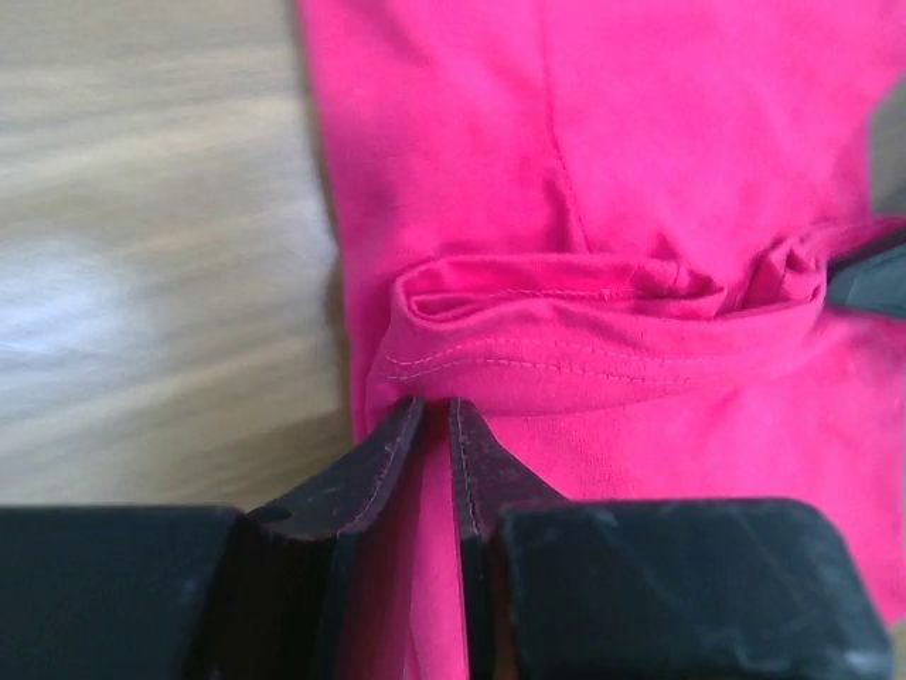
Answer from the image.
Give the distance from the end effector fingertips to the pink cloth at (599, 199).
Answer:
About 7.9 centimeters from the pink cloth.
